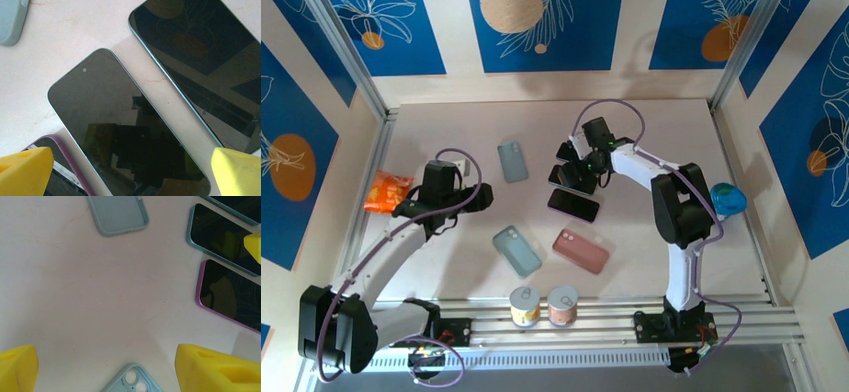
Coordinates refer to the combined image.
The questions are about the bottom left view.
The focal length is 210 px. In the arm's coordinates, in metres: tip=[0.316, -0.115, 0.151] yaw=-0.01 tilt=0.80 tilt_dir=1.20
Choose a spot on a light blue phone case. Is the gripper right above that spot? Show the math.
Light blue phone case: pixel (130, 389)
Where the gripper would land: (61, 346)
Error right in the picture: about 0.074 m
Error up in the picture: about -0.045 m
Picture right, in the arm's axes = (cos(yaw), sin(yaw)) = (cos(-0.01), sin(-0.01)) = (1.000, -0.010)
Picture up, in the arm's axes = (-sin(yaw), cos(yaw)) = (0.010, 1.000)
Move = error right * picture right + error up * picture up = 0.074 * (1.000, -0.010) + (-0.045) * (0.010, 1.000) = (0.074, -0.046) m
Goal = tip + move = (0.316, -0.115) + (0.074, -0.046) = (0.390, -0.161) m
Distance to move = sqrt(0.074^2 + (-0.046)^2) = 0.087 m
Lined up (within 0.02 m)? 0.087 >= 0.02, so no
